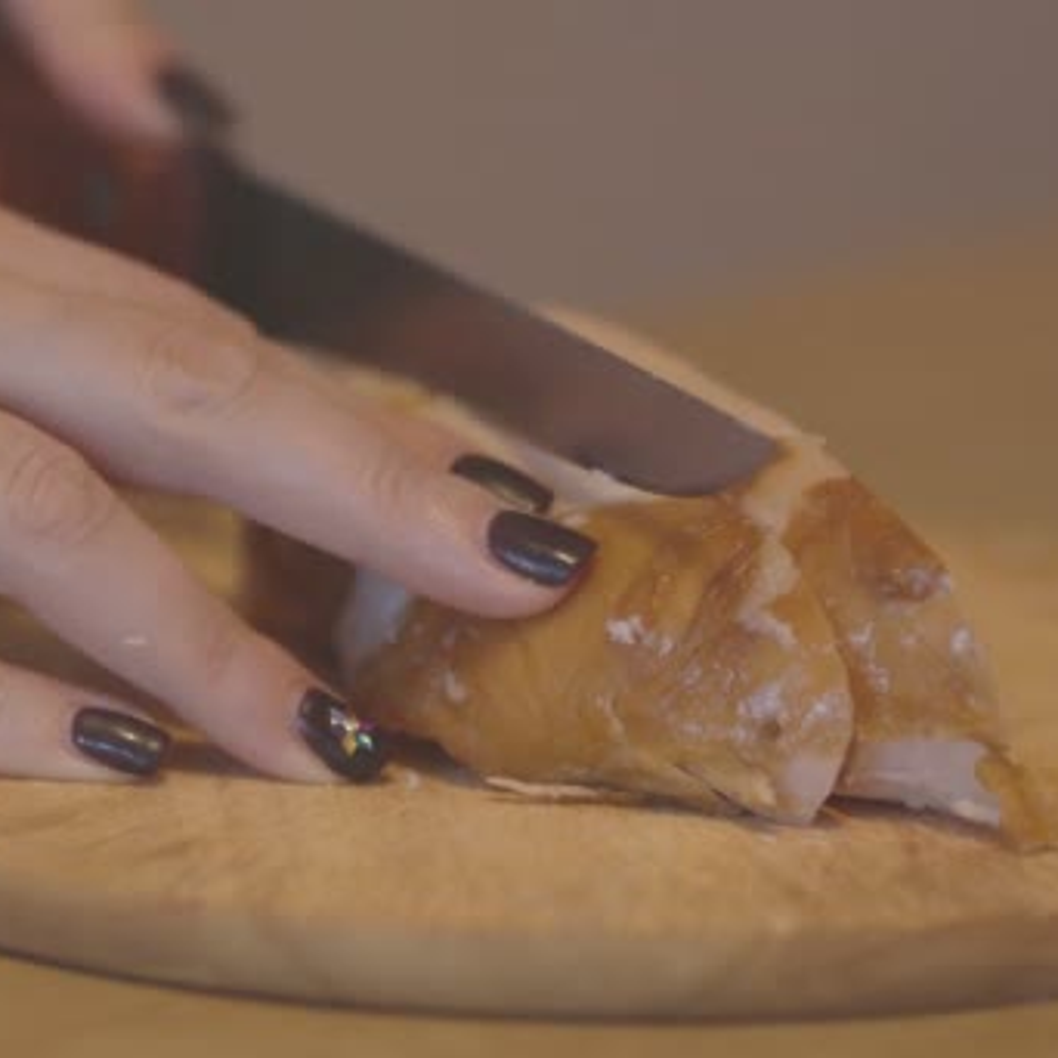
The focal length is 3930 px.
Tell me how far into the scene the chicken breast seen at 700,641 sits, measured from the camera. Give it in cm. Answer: 44.0 cm.
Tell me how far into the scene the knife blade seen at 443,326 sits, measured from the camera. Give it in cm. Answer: 50.2 cm.
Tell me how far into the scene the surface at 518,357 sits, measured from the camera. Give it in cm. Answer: 48.7 cm.
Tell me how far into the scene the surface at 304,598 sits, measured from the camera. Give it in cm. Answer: 50.2 cm.
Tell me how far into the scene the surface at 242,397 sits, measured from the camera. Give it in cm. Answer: 45.4 cm.
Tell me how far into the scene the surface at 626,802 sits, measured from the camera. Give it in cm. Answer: 44.4 cm.
